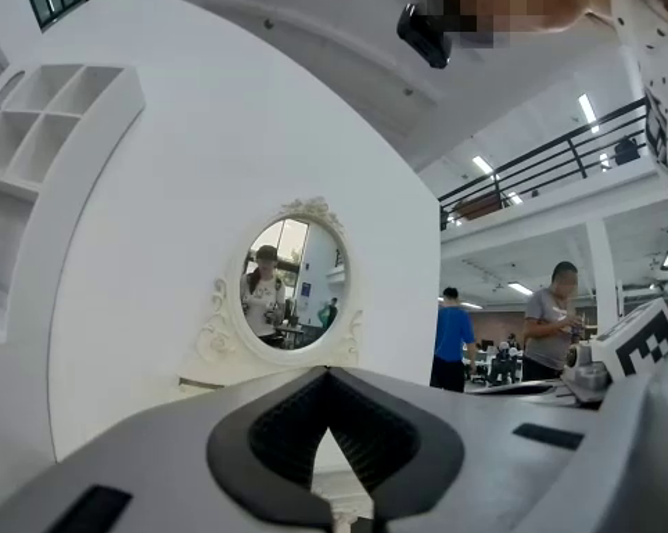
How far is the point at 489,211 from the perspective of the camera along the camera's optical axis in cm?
312.2

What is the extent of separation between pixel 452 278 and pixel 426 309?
3924mm

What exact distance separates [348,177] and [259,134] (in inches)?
19.76

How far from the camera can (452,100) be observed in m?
3.380

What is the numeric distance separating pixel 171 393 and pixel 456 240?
4124 millimetres

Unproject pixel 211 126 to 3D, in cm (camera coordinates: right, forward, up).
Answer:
(-58.2, 80.1, 67.0)

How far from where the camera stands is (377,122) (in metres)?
4.137

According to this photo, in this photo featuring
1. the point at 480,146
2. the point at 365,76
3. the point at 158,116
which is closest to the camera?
the point at 158,116

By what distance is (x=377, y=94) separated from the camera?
361.9 centimetres

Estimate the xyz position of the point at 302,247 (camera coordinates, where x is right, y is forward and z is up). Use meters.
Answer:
(-0.135, 0.899, 0.084)

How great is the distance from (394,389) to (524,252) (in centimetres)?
407.6

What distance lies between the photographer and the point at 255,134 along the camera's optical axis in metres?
0.882

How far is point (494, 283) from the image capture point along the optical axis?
167.61 inches

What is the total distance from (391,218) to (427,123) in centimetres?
443.0

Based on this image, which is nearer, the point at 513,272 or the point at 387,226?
the point at 387,226

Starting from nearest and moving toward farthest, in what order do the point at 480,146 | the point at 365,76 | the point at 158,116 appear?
the point at 158,116
the point at 365,76
the point at 480,146

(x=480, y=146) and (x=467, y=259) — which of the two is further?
(x=480, y=146)

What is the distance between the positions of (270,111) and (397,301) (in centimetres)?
121.5

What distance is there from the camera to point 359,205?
106.2 centimetres

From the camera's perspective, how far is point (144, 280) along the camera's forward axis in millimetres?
628

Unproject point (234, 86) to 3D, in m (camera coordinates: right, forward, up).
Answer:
(-0.542, 0.874, 0.997)

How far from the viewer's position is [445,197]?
4.027 metres

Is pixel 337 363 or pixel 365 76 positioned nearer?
pixel 337 363
